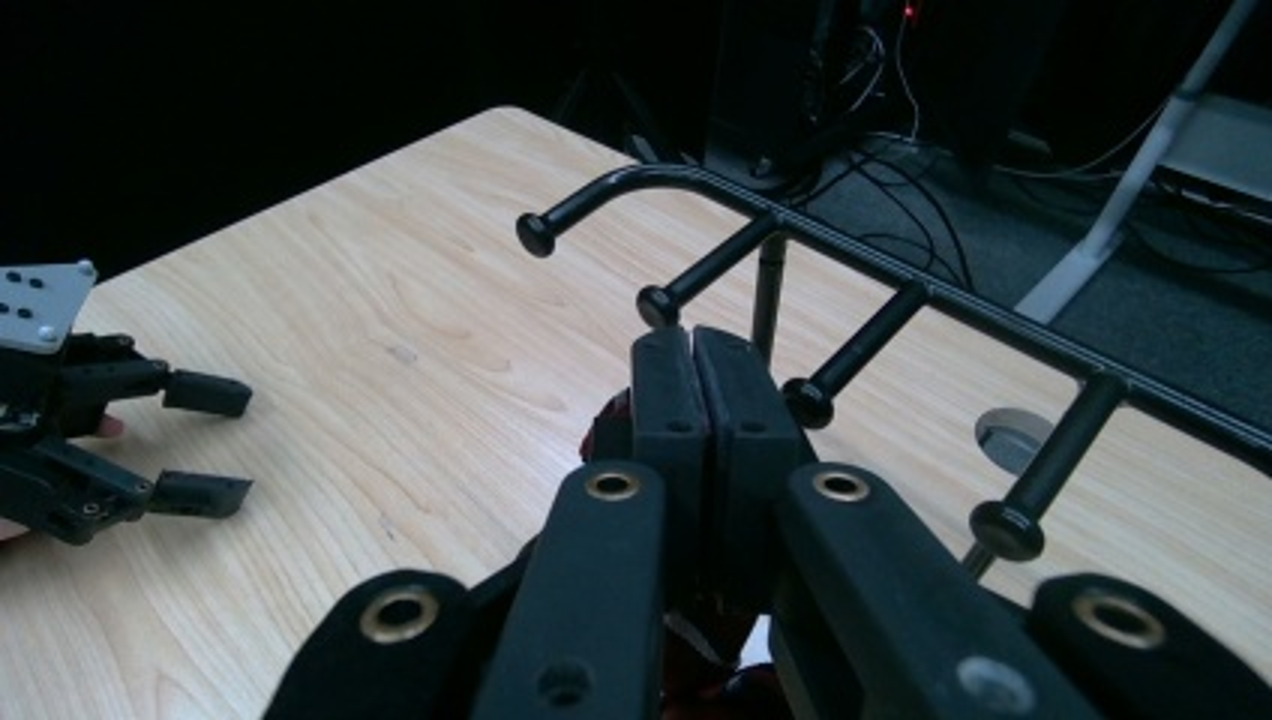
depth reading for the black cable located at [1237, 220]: 151 centimeters
